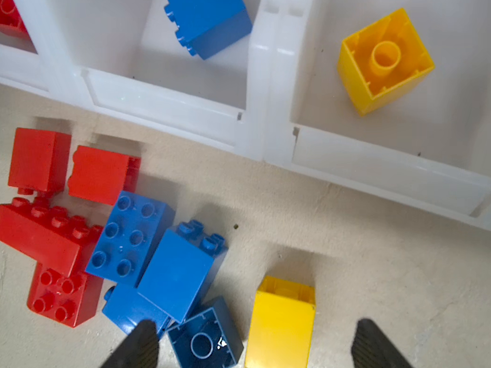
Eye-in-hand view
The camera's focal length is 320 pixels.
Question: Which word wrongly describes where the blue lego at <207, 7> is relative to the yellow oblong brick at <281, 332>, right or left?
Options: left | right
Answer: right

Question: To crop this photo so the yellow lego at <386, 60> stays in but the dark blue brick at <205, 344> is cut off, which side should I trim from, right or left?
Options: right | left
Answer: left

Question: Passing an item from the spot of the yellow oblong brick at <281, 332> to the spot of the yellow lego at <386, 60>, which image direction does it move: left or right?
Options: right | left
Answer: right

